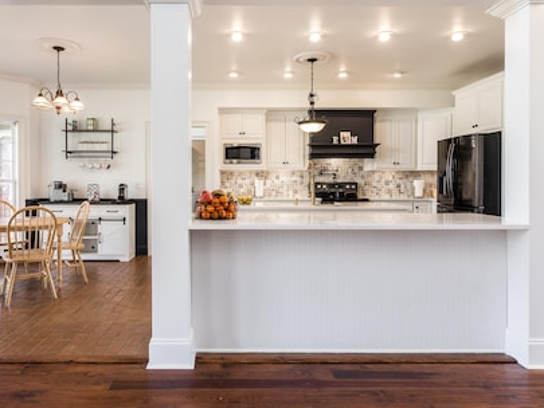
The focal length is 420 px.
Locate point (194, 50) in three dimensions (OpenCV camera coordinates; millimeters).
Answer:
(-857, -1680, 4458)

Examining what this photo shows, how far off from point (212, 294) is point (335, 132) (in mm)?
4216

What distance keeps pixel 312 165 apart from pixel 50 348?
4800mm

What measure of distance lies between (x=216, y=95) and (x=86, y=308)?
359 centimetres

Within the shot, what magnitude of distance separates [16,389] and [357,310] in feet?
6.95

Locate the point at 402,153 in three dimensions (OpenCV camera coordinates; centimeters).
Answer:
(199, -79, 673)

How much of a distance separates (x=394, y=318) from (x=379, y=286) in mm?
241

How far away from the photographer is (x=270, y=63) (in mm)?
5044

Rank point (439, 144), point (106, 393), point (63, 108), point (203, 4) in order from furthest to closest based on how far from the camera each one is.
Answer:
point (439, 144), point (63, 108), point (203, 4), point (106, 393)

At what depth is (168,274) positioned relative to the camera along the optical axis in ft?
8.53

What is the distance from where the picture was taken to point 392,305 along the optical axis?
295cm

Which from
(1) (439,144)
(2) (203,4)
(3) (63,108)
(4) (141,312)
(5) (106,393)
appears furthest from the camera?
(1) (439,144)

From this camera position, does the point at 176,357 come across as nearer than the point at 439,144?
Yes

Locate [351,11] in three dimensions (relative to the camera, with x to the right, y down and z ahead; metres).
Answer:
(0.65, -1.62, 3.55)

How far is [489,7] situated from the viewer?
120 inches

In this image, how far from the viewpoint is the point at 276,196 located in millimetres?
6783

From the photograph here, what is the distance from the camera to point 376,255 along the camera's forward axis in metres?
2.91

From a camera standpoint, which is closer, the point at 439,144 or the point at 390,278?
the point at 390,278

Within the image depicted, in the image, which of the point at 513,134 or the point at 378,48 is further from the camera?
the point at 378,48

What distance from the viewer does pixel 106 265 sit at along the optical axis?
5609mm

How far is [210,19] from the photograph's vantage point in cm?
359

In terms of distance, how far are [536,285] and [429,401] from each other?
42.4 inches

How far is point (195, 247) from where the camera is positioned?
9.07 feet
